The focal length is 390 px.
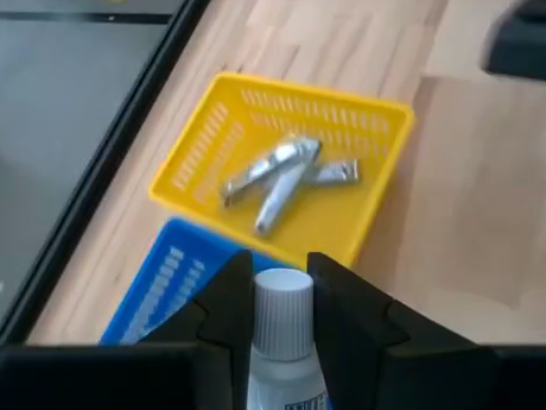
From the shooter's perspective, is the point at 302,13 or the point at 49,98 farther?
the point at 49,98

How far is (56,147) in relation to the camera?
1.772 m

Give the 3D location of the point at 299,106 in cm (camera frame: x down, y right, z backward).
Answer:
(-7.0, 1.9, -27.7)

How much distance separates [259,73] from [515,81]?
0.662ft

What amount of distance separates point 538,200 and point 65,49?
8.041 feet

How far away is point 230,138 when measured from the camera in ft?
1.036

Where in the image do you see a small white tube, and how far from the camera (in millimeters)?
[284,333], 87 millimeters

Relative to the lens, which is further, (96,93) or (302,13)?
(96,93)

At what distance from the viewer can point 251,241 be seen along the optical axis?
0.232m

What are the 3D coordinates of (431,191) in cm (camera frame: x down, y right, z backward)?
(-0.9, 10.5, -26.4)

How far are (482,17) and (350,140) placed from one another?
0.478 ft

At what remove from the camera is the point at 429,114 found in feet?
0.939

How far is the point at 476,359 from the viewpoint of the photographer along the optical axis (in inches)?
1.53

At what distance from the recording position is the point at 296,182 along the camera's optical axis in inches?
10.84

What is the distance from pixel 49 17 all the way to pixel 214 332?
291.2cm

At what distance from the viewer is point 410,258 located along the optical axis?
0.827 ft

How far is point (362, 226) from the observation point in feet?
0.718

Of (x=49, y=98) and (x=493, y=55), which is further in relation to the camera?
(x=49, y=98)
